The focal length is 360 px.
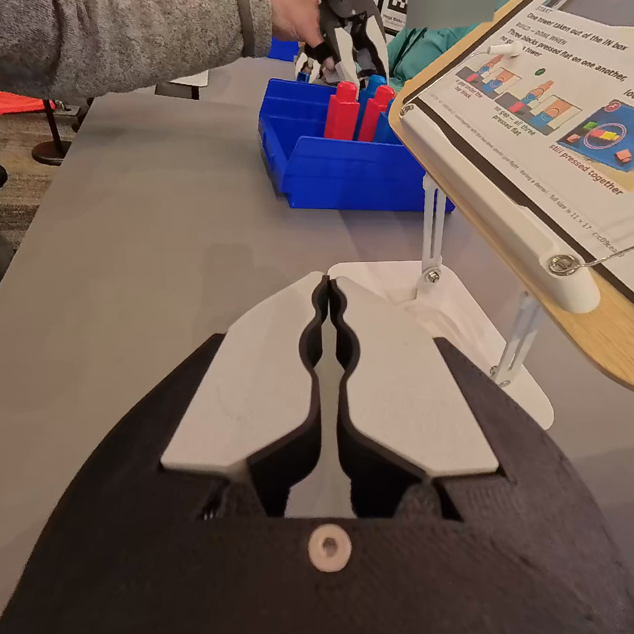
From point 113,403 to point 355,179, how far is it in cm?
36.8

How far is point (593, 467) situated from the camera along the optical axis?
0.954 ft

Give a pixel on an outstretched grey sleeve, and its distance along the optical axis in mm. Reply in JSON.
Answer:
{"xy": [89, 17], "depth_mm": 403}

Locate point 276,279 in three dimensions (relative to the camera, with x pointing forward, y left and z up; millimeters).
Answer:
(377, 41, 41)

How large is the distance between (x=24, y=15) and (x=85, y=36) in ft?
0.186

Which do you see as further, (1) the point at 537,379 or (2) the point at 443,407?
(1) the point at 537,379

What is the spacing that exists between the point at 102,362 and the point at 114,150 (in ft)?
1.196

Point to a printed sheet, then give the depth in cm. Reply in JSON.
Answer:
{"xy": [593, 105], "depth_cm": 20.1}

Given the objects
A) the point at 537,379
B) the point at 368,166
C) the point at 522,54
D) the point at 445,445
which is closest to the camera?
the point at 445,445

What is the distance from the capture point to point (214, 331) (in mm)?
319

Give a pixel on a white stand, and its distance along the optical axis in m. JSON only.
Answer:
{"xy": [433, 288], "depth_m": 0.402}

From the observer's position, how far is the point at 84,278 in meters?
0.333

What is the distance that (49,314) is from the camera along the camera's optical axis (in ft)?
0.989

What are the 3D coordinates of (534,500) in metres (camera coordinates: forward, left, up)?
(0.061, -0.037, -0.031)

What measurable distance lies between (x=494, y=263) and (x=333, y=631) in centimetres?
50.3

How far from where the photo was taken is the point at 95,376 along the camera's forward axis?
27.4 cm

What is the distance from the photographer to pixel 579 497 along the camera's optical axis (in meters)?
0.061

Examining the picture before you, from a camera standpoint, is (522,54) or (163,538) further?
(522,54)

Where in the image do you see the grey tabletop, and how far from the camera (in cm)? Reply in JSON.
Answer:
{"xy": [135, 242], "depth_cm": 37.8}

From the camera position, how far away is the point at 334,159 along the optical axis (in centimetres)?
42.5

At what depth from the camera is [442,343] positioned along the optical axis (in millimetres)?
94

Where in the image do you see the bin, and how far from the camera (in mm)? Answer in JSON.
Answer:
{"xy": [341, 169], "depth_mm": 440}
